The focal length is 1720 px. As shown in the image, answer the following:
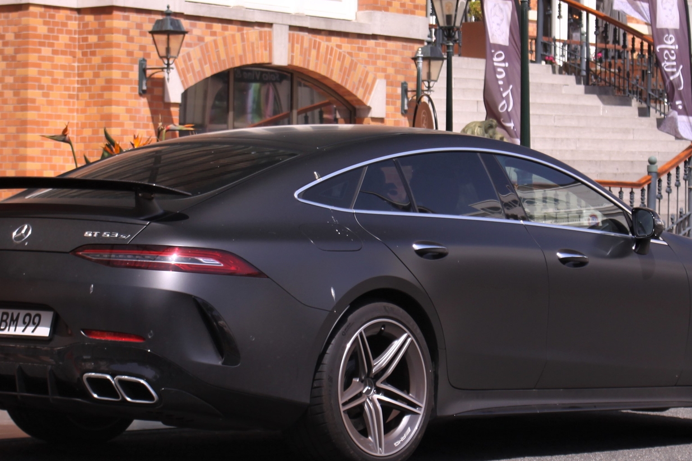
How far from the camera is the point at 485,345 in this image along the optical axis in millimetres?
7644

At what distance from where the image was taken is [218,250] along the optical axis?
6.83m

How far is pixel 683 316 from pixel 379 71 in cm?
1291

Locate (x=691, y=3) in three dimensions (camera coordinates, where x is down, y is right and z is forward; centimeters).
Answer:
(-488, 742, 3658)

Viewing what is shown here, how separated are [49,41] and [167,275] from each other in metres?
12.5

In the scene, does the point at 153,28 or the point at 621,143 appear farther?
the point at 621,143

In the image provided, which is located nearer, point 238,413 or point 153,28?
point 238,413

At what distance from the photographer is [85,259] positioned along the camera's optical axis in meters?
6.85

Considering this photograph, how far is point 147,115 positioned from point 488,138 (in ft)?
36.6

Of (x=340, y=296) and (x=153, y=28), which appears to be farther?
(x=153, y=28)

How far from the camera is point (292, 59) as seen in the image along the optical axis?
66.4 feet

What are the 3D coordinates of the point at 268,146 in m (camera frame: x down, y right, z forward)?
(-0.37, -0.34, 7.63)

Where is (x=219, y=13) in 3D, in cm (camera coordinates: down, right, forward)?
(-247, -143, 1954)

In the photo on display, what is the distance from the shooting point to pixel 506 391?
7772 millimetres

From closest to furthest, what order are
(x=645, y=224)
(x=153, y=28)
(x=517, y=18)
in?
(x=645, y=224)
(x=153, y=28)
(x=517, y=18)

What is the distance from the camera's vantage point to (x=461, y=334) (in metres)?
7.54

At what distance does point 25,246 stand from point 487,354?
208 centimetres

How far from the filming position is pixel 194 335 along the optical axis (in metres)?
6.75

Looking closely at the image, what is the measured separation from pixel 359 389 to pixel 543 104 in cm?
1773

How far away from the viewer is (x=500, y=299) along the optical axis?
771 cm

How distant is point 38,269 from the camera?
6.94 metres

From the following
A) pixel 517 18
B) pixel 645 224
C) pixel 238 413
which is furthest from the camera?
pixel 517 18

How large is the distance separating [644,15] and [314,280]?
53.3 feet
